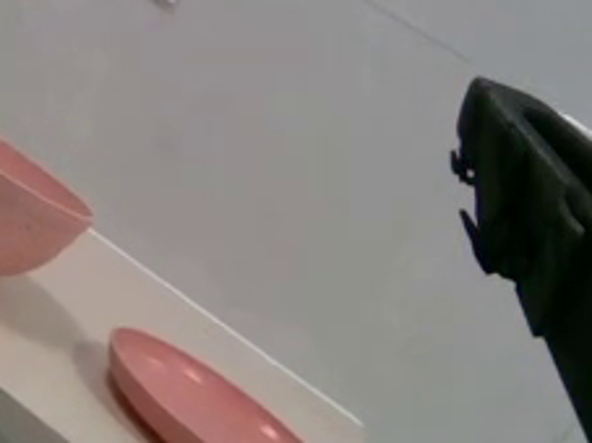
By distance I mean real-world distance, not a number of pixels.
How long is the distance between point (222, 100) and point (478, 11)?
291 mm

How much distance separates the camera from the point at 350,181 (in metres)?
0.98

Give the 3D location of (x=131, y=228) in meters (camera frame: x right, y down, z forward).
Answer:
(-0.192, 0.009, 0.980)

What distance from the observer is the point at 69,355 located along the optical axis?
49.0 centimetres

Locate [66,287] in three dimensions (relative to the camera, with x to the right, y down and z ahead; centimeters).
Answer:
(-18.0, 5.4, 65.4)

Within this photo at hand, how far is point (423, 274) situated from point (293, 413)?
231 mm

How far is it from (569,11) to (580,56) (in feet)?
0.16

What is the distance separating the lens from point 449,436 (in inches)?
39.10

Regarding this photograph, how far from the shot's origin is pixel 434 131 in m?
0.97

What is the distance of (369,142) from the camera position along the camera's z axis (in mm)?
975

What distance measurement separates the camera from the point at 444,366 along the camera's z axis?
989mm

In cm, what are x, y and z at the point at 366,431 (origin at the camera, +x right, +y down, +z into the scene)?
(6.7, 22.6, 99.2)

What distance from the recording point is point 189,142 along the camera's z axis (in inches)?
38.37

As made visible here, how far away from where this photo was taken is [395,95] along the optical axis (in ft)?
3.19

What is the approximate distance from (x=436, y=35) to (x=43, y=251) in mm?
620

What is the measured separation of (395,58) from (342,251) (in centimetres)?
22.0

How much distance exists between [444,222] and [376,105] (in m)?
0.14

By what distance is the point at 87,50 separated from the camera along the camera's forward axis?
3.179 ft
